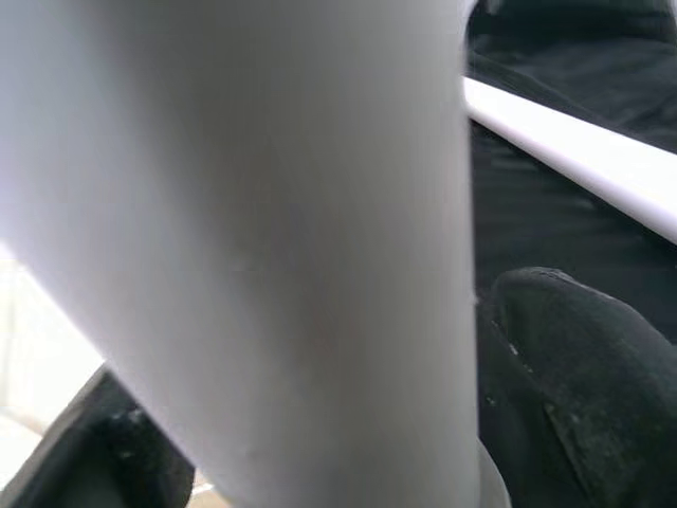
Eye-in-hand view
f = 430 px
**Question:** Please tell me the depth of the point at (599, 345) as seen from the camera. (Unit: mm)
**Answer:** 61

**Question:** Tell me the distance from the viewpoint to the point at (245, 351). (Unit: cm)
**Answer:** 5.0

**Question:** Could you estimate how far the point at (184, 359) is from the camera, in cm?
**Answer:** 5.2

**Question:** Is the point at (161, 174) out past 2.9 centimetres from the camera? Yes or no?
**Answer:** Yes

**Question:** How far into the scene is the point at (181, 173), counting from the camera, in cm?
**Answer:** 4.6

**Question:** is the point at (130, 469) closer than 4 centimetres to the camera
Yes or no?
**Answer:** No

